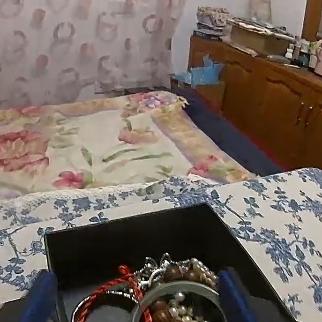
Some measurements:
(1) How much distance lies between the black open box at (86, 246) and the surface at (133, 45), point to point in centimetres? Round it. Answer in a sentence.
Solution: Measured in 3D, the distance from the black open box at (86, 246) to the surface at (133, 45) is 198 centimetres.
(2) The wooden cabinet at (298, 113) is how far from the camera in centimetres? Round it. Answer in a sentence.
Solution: The depth of the wooden cabinet at (298, 113) is 142 centimetres.
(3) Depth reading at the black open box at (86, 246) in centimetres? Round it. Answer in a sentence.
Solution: From where the picture was taken, the black open box at (86, 246) is about 20 centimetres away.
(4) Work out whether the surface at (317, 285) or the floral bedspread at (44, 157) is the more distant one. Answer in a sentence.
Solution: Of the surface at (317, 285) and the floral bedspread at (44, 157), the one farther from the camera is the floral bedspread at (44, 157).
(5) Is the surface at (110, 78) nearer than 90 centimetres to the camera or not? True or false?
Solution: false
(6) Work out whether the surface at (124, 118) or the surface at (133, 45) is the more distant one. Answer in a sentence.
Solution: Out of the surface at (124, 118) and the surface at (133, 45), the one further from the camera is the surface at (133, 45).
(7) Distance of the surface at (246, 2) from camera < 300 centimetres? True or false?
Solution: true
